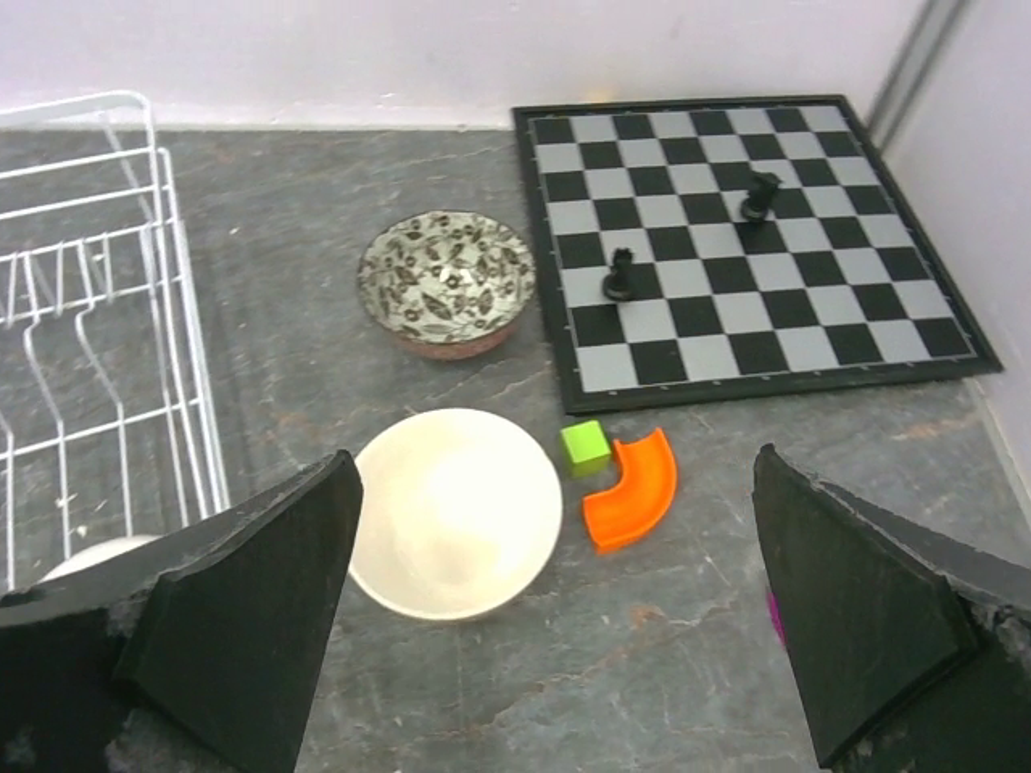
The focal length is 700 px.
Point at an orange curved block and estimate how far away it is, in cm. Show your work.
Position in the image: (624, 511)
Edge pixels: (599, 552), (664, 433)
Size in the image = √((664 − 599)² + (552 − 433)²) = 136 px
Physical size ≈ 8.7 cm
Distance = focal length × physical size ÷ size in the image = 700 × 8.7 ÷ 136 = 44.8 cm
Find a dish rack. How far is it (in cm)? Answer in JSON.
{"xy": [50, 430], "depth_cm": 44.0}
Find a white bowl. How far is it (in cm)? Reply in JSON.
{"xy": [458, 530], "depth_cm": 41.0}
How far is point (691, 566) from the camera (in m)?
0.42
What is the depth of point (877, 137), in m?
0.66
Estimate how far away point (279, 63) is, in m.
0.59
